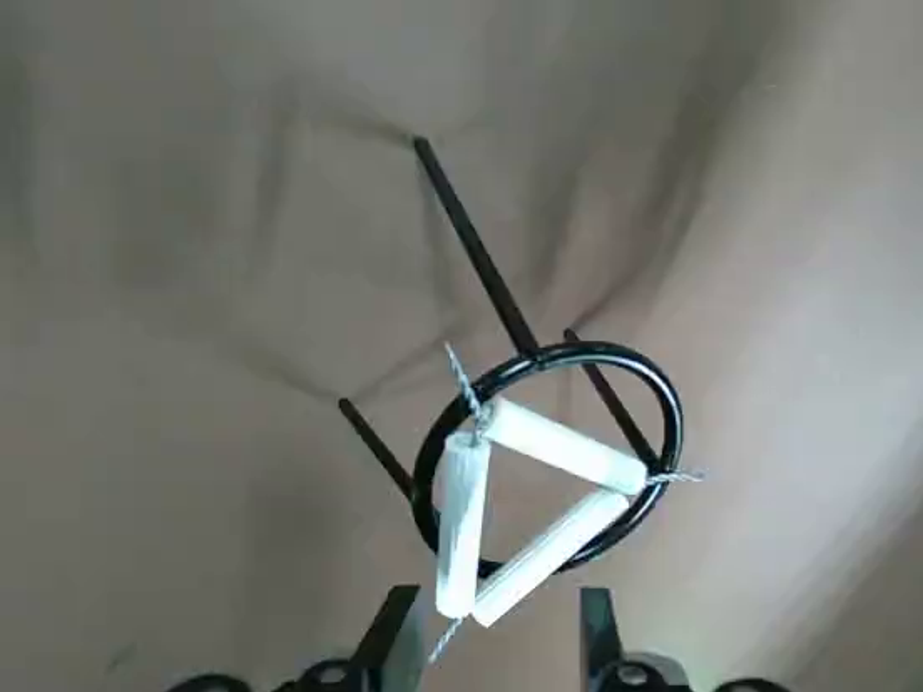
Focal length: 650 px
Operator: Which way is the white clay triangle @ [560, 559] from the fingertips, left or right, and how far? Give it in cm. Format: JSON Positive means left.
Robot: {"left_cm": -1.4}
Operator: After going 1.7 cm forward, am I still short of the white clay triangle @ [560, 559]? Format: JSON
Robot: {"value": true}
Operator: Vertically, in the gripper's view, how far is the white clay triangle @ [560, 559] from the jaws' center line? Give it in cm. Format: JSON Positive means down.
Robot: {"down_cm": -0.4}
